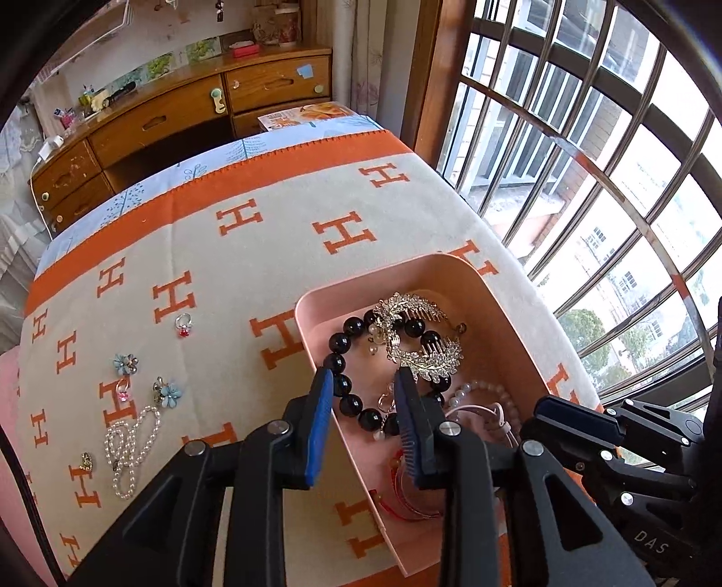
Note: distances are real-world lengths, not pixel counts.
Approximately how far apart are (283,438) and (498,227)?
58.05 inches

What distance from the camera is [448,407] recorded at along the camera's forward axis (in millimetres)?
177

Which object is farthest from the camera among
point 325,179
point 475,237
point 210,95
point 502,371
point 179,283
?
point 210,95

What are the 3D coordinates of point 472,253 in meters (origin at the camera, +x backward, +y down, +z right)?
(-0.253, -0.051, 0.110)

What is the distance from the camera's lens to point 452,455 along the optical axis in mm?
68

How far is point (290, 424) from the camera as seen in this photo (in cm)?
8.1

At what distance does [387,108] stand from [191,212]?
781mm

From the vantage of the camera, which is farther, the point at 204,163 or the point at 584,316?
the point at 584,316

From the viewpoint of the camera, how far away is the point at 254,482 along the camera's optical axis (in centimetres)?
5.5

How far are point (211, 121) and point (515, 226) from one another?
3.109 ft

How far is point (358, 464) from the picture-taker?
0.16 metres

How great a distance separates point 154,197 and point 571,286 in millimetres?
1597

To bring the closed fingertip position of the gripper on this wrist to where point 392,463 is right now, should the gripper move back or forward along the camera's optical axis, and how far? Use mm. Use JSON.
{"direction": "forward", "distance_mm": 28}

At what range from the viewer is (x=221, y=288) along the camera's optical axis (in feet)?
0.72

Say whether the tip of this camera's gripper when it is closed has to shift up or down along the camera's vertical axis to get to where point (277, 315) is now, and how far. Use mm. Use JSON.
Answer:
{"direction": "up", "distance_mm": 28}

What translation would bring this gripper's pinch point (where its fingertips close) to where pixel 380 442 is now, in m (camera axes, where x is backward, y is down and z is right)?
(-0.034, 0.054, 0.014)

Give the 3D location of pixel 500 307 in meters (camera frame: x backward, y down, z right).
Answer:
(-0.170, 0.001, 0.095)

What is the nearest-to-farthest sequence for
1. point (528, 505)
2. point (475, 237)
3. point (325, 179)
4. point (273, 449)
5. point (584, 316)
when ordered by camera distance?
point (528, 505) → point (273, 449) → point (475, 237) → point (325, 179) → point (584, 316)

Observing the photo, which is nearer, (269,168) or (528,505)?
(528,505)

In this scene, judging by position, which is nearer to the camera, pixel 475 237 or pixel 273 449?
pixel 273 449

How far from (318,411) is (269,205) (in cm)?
24.8

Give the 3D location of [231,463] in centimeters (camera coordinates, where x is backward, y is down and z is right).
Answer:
(-6.7, 4.7, -3.8)

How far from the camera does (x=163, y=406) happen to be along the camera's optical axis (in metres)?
0.16

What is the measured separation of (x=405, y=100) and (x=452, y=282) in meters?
0.74

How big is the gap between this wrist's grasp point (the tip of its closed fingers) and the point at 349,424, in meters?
0.06

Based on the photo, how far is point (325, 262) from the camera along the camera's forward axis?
0.24m

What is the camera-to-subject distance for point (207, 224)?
0.847ft
